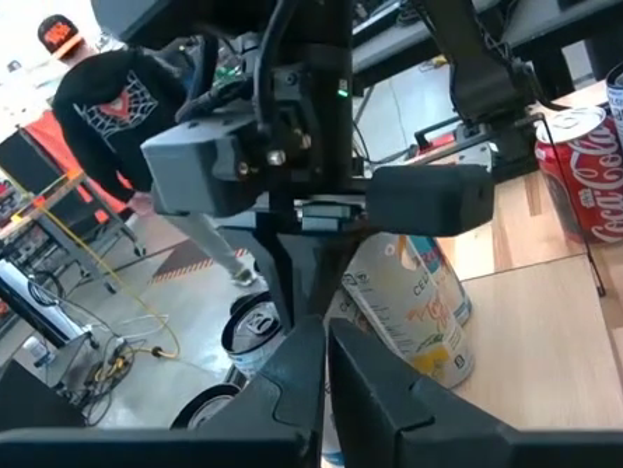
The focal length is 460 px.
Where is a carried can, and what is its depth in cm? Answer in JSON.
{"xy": [580, 159], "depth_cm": 37.8}
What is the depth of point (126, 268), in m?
4.48
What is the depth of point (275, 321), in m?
0.28
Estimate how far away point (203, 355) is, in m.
2.46
